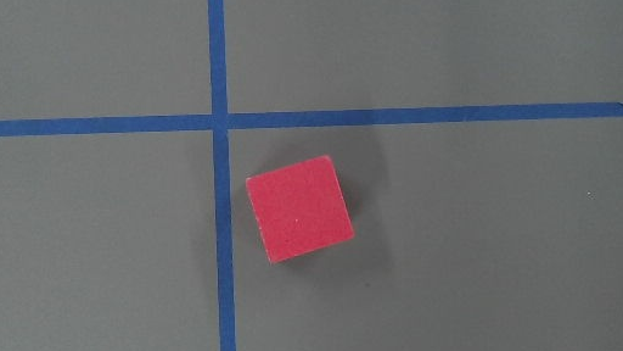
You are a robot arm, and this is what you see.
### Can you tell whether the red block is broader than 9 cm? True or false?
False.

